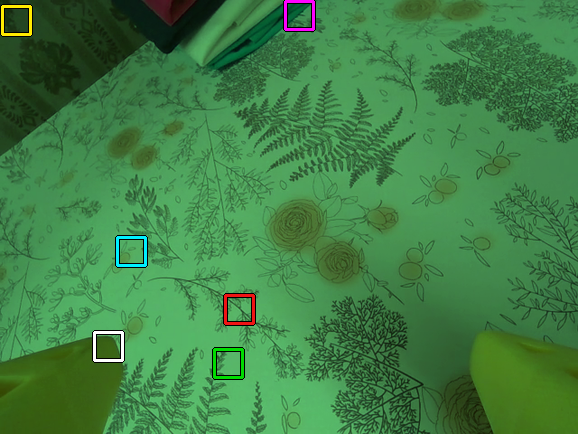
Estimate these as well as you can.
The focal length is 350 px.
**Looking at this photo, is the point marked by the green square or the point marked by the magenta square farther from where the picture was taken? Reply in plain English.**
I think the point marked by the magenta square.

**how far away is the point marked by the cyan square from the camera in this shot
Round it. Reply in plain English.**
The depth is 27 cm.

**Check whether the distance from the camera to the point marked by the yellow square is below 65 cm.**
yes

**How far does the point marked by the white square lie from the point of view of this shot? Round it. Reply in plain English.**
It's about 9 cm away.

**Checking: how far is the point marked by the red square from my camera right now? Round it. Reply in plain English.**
About 22 cm from the camera.

